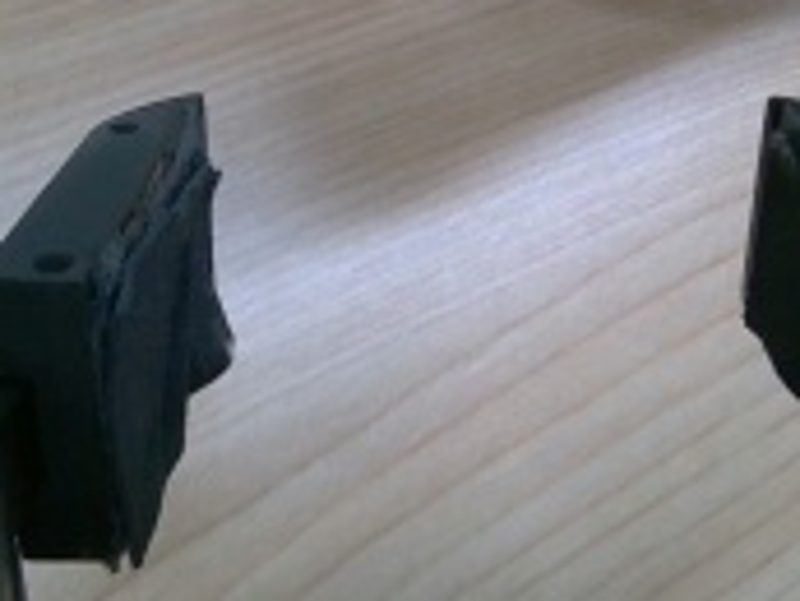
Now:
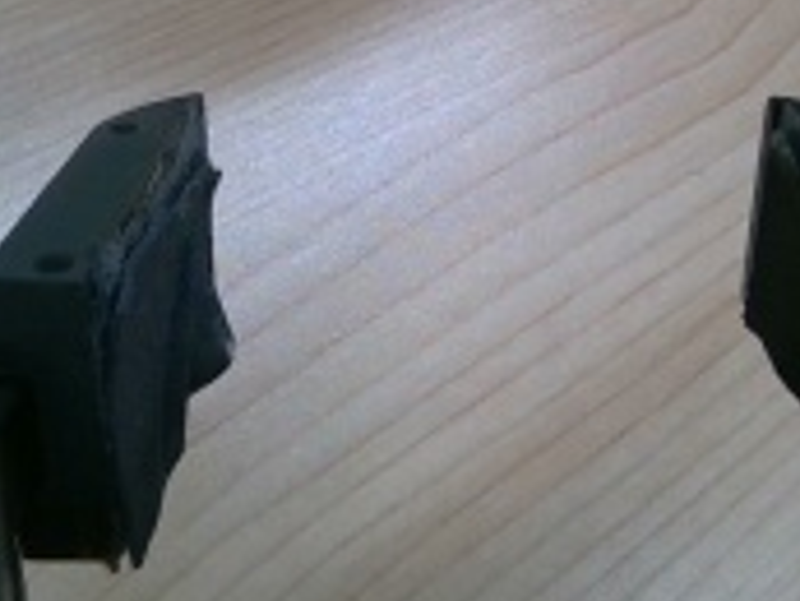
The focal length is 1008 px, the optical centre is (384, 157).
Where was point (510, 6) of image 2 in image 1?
[673, 135]
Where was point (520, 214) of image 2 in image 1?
[677, 338]
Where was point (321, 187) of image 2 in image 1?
[494, 301]
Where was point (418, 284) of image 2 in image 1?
[581, 400]
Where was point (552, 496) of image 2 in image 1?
out of view
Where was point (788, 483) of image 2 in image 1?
out of view
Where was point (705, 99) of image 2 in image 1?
out of view
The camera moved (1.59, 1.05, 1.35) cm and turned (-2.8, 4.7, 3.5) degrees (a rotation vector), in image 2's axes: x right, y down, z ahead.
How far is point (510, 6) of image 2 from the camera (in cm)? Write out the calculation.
Same point in image 1: (673, 135)
Lens distortion: small
Without the rotation = (673, 135) rotated by (2.8, -4.7, -3.5) degrees = (583, 72)
Disparity in x = 583 − 510 = 73 px
Pixels from centre = 583 − 384 = 199 px
Depth = (focal length × move right − pixels from centre × move ahead) ÷ disparity = (1008 × 1.59 − 199 × 1.35) ÷ 73 = (1602.72 − 268.65) ÷ 73 = 1334.07 ÷ 73 = 18.3 cm
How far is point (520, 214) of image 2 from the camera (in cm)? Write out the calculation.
Same point in image 1: (677, 338)
Lens distortion: small
Without the rotation = (677, 338) rotated by (2.8, -4.7, -3.5) degrees = (596, 269)
Disparity in x = 596 − 520 = 76 px
Pixels from centre = 596 − 384 = 212 px
Depth = (focal length × move right − pixels from centre × move ahead) ÷ disparity = (1008 × 1.59 − 212 × 1.35) ÷ 76 = (1602.72 − 286.2) ÷ 76 = 1316.52 ÷ 76 = 17.3 cm
